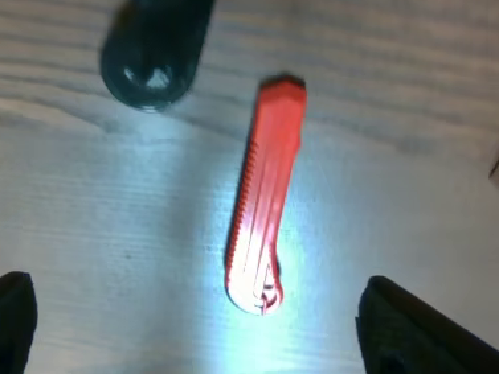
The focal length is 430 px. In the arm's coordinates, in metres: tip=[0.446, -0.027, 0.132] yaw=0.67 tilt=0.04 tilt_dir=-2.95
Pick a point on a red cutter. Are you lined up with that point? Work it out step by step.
Red cutter: pixel (254, 290)
Where the gripper would land: (203, 93)
Gap right in the image ≈ 0.034 m
Gap up in the image ≈ -0.117 m
Image right, in the arm's axes = (cos(yaw), sin(yaw)) = (cos(0.67), sin(0.67)) = (0.784, 0.621)
Image up, in the arm's axes = (-sin(yaw), cos(yaw)) = (-0.621, 0.784)
Move = gap right × image right + gap up × image up = 0.034 × (0.784, 0.621) + (-0.117) × (-0.621, 0.784) = (0.099, -0.071) m
Target = tip + move = (0.446, -0.027) + (0.099, -0.071) = (0.545, -0.098) m
Distance to move = √(0.099² + (-0.071)²) = 0.122 m
Lined up (within 0.02 m)? 0.122 ≥ 0.02, so no
